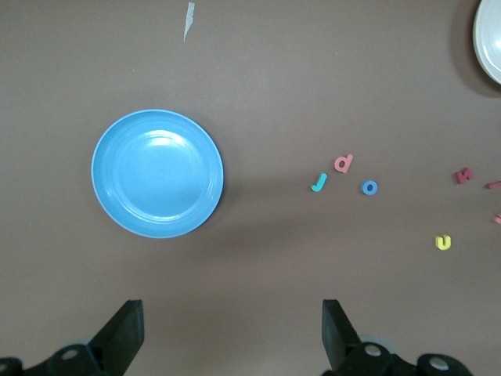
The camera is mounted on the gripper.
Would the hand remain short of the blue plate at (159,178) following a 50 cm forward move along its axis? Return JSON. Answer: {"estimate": false}
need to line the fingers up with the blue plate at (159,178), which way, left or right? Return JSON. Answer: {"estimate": "left"}
